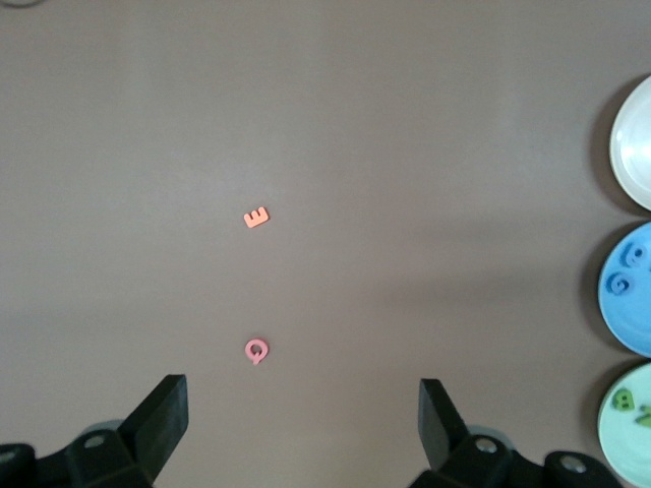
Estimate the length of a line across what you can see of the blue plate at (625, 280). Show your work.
Actual size ≈ 15.0 cm
Edges: (624, 237), (624, 345)
Apparent size = 345 - 237 = 108 px
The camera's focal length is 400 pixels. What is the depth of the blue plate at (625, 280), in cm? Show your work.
Depth = focal length · actual size / apparent size = 400 · 15.0 / 108 = 55.6 cm
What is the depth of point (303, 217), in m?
0.566
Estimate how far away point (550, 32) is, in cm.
52.5
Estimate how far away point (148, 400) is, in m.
0.132
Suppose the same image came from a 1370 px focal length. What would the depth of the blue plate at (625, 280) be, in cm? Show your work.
Depth = focal length · actual size / apparent size = 1370 · 15.0 / 108 = 190.3 cm
